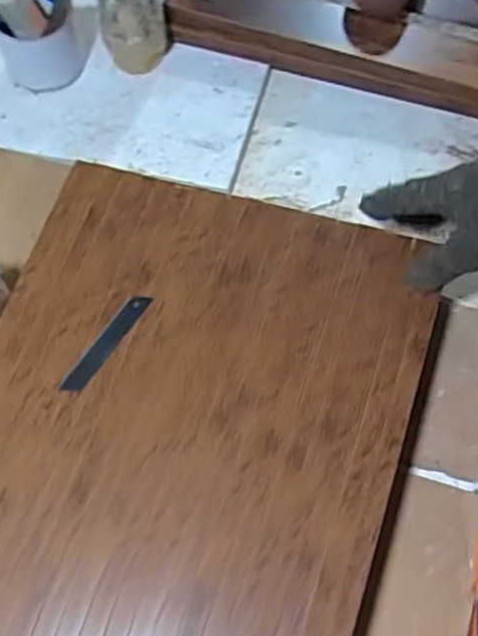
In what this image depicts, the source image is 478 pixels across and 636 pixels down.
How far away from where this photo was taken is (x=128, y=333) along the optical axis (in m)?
0.52

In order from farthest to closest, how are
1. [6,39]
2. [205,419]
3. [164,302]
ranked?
[6,39], [164,302], [205,419]

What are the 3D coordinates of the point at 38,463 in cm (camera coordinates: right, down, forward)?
(-14.7, 10.8, 46.3)

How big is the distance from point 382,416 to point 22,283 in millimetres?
306

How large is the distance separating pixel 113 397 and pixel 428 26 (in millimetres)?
510

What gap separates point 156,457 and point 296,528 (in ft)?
0.37

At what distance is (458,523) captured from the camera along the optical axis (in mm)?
487

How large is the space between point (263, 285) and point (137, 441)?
160 mm

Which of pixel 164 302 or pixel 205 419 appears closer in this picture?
pixel 205 419

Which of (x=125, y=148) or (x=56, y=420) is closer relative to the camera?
(x=56, y=420)

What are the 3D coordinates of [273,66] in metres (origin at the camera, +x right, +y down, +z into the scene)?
(0.036, -0.250, 0.740)

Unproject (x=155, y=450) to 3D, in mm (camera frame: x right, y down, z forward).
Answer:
(-61, 98, 461)

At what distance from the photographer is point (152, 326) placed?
517mm

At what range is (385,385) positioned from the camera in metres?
0.48

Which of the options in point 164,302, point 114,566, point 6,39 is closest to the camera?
point 114,566

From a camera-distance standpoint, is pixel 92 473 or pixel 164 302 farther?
pixel 164 302

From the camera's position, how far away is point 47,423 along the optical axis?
48.1 centimetres

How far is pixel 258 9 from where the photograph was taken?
0.72m

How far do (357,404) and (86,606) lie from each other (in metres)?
0.24

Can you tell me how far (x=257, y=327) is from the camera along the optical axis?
20.14 inches

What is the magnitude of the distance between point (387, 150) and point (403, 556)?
404 millimetres

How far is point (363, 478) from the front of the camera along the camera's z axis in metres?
0.45

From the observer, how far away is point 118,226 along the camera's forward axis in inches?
22.37
